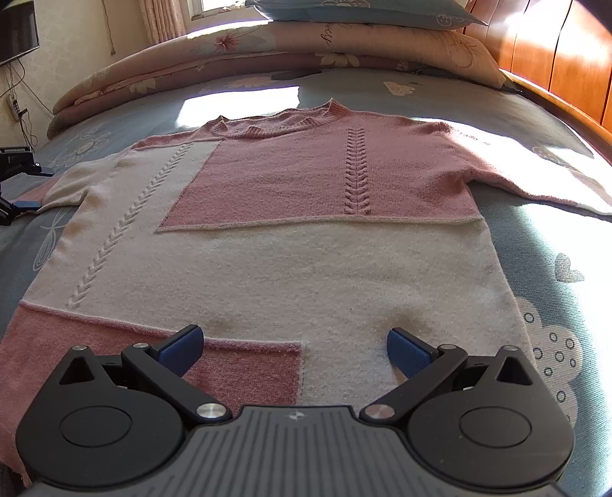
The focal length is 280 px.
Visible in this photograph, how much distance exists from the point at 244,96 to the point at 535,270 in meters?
0.605

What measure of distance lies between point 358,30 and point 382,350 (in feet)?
2.961

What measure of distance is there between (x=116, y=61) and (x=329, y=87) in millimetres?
2499

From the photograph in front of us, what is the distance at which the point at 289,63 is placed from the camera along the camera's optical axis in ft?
2.470

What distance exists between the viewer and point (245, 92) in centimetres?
56.9

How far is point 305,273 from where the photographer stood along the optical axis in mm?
186

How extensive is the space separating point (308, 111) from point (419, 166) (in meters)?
0.222

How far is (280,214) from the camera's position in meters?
0.230

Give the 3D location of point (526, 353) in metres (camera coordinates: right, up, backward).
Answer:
(0.137, -0.053, -0.121)

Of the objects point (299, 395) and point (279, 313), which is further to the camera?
point (279, 313)

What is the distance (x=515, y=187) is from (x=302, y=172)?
0.229m

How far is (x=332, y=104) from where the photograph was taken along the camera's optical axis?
375 millimetres

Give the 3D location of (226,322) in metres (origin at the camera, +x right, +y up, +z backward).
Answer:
(-0.042, -0.036, -0.166)

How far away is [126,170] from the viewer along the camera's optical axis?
0.343m

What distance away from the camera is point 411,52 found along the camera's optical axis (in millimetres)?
640

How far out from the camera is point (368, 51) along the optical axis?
2.225 feet

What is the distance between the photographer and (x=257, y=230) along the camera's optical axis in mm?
219

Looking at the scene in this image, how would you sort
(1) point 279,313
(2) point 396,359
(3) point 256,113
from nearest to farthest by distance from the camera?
(2) point 396,359, (1) point 279,313, (3) point 256,113

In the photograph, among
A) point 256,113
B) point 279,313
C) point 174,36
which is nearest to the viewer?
point 279,313

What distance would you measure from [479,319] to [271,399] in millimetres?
132

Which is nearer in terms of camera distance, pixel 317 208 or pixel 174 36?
pixel 317 208

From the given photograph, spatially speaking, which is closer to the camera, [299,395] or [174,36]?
[299,395]

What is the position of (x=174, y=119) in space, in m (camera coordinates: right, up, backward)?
(-0.253, 0.299, -0.501)
